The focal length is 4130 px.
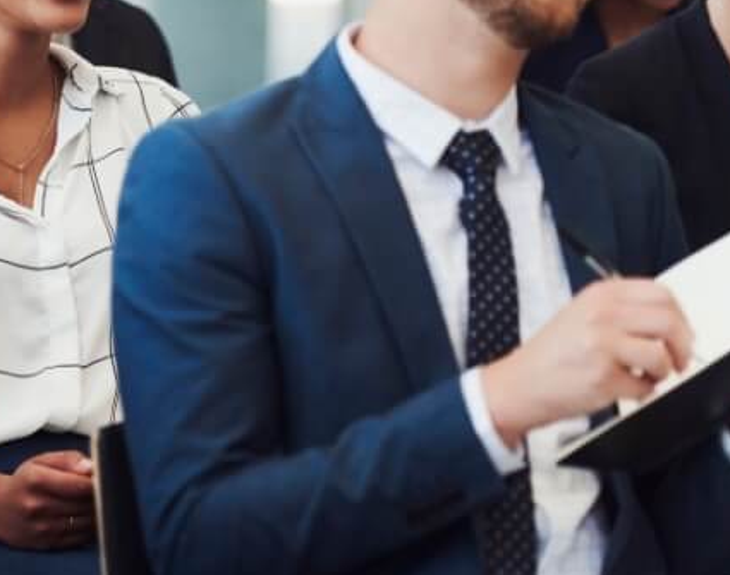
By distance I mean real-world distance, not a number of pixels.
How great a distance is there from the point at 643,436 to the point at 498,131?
0.54 meters

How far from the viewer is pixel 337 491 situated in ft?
12.1

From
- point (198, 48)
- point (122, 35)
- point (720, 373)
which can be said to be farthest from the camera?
point (198, 48)

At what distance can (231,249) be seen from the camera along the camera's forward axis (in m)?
3.90

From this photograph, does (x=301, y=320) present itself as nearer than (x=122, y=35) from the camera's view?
Yes

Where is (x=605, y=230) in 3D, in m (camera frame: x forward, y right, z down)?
(4.19, 0.24, -0.06)

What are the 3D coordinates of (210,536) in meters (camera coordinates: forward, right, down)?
(3.76, -0.14, 0.23)

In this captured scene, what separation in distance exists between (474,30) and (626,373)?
0.65 m

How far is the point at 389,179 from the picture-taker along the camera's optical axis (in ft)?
13.2

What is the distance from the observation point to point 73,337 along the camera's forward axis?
5241mm

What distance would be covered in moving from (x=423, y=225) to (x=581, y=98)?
5.10 ft

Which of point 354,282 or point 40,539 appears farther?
point 40,539

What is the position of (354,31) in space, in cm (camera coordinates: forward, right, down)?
(426, -1, -26)

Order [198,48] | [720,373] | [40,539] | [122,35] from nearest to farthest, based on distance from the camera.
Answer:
1. [720,373]
2. [40,539]
3. [122,35]
4. [198,48]

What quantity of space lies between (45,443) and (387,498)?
1556 mm

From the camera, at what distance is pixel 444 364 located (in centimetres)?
393

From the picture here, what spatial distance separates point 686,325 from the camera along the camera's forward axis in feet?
11.8

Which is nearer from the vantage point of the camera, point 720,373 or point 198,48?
point 720,373

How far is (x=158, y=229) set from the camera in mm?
3964

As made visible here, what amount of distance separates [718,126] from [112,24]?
46.2 inches

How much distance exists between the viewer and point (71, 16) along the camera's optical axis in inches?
215

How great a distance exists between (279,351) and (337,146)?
0.23 metres

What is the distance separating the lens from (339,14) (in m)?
9.95
